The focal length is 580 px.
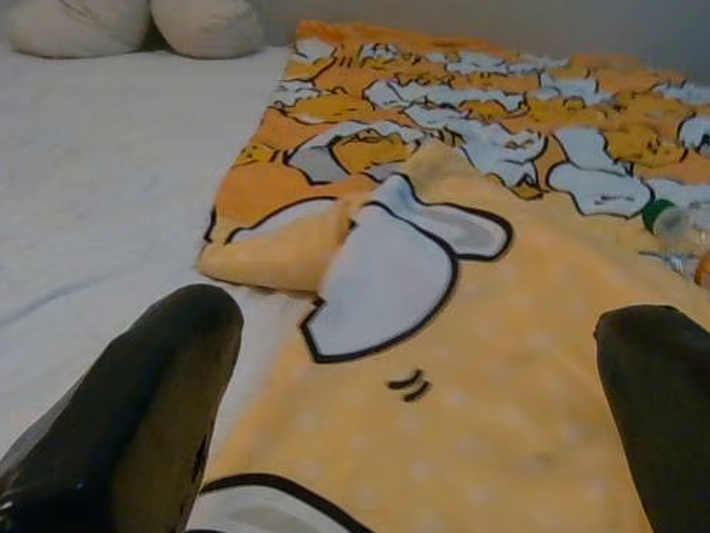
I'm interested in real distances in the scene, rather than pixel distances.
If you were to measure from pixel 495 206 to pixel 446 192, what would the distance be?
4.0 centimetres

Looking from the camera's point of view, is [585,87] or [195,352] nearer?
[195,352]

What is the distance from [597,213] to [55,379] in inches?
18.47

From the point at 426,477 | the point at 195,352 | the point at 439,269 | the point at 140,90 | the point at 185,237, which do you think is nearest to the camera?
the point at 195,352

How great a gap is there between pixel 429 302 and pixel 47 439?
0.937ft

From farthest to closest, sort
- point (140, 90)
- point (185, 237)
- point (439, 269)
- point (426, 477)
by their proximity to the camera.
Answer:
point (140, 90) → point (185, 237) → point (439, 269) → point (426, 477)

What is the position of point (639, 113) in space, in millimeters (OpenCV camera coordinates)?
(428, -230, 863)

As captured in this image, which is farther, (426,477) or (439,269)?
(439,269)

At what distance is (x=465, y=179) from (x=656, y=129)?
497 millimetres

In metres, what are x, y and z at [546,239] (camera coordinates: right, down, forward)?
(0.116, -0.016, 0.350)

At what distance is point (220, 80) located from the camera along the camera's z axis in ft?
3.139

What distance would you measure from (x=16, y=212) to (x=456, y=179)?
40.6 centimetres

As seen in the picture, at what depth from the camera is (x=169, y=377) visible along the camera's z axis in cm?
7.2

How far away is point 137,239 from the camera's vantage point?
50.3cm

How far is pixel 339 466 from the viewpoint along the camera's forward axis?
0.274 meters

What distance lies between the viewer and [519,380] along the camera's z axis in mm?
298

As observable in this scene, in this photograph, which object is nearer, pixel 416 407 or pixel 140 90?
pixel 416 407

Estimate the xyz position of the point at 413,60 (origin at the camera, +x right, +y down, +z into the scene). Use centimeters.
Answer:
(11.0, -38.5, 108.8)

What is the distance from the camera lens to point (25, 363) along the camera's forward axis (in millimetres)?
367

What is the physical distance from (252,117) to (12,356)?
20.16 inches

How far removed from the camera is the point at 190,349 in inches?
3.21

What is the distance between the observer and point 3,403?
13.30 inches

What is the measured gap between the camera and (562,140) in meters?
0.718
